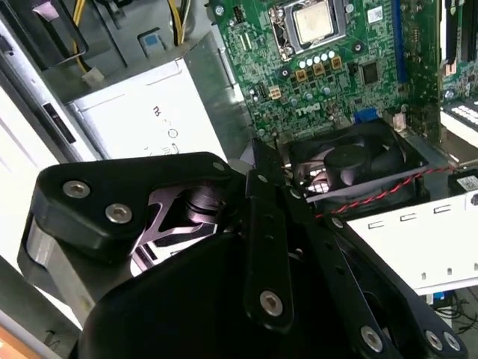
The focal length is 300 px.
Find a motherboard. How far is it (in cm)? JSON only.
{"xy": [321, 65], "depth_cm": 29.5}
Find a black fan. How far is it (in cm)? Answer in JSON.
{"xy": [361, 160], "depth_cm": 23.5}
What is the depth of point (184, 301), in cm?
6.5
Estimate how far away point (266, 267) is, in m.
0.074
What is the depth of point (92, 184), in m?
0.079
